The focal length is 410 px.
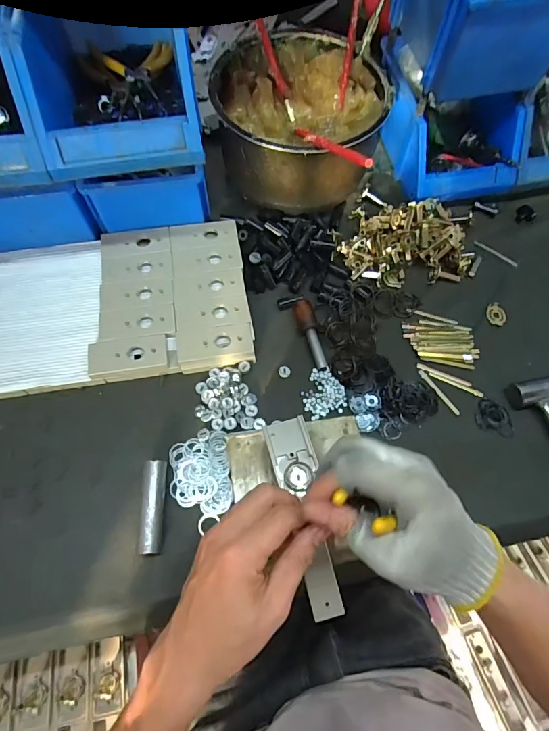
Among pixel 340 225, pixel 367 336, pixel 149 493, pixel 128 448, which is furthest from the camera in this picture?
pixel 340 225

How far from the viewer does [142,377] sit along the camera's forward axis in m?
0.51

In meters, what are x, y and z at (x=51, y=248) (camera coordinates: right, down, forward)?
(-0.310, -0.162, 0.577)

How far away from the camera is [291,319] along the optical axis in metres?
0.55

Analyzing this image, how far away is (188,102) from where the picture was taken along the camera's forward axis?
0.40 m

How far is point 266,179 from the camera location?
0.55m

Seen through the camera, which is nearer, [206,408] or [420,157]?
[206,408]

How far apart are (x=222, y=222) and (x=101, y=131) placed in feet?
0.69

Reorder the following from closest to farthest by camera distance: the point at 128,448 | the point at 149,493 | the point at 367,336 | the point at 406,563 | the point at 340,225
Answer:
the point at 406,563
the point at 149,493
the point at 128,448
the point at 367,336
the point at 340,225

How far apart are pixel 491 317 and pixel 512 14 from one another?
0.33 m

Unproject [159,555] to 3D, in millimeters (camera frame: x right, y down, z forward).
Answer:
(-119, 198, 431)

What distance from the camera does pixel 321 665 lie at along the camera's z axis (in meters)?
0.47

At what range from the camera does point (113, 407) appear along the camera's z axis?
499 millimetres

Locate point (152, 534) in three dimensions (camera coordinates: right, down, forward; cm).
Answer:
(-12.4, 17.3, 42.2)

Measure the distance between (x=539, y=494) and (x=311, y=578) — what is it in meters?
0.28

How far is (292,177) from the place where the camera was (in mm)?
541

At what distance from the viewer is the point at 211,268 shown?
0.55 m

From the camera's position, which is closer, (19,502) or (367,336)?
(19,502)

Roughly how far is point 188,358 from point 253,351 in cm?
7.9

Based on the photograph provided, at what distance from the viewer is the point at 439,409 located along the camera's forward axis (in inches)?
19.73

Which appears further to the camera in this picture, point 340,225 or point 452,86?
point 340,225

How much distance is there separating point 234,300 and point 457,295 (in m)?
0.31

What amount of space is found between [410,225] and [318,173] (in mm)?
150
